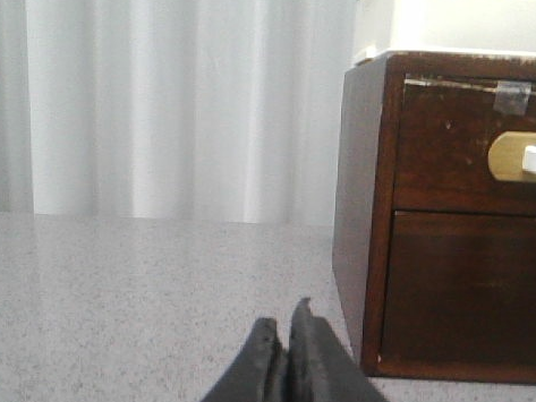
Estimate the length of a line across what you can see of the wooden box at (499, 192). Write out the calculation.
Actual span ≈ 21.0 cm
Edges: (491, 381), (505, 57)
Span in the image = √((505 − 491)² + (381 − 57)²) = 324 px
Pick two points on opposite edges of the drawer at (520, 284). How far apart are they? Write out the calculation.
Actual span ≈ 11.3 cm
Edges: (516, 381), (524, 218)
Span in the image = √((524 − 516)² + (381 − 218)²) = 163 px
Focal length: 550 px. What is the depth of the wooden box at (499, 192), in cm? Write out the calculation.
Depth = focal length × actual span ÷ span in the image = 550 × 21.0 ÷ 324 = 35.6 cm
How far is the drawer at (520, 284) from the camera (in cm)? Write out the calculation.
Depth = focal length × actual span ÷ span in the image = 550 × 11.3 ÷ 163 = 38.1 cm
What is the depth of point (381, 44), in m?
0.388
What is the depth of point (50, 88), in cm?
75.2
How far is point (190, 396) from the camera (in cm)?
34.8
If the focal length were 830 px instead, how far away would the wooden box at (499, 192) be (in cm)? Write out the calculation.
Depth = focal length × actual span ÷ span in the image = 830 × 21.0 ÷ 324 = 53.8 cm
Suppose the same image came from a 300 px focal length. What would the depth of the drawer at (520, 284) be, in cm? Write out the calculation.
Depth = focal length × actual span ÷ span in the image = 300 × 11.3 ÷ 163 = 20.8 cm
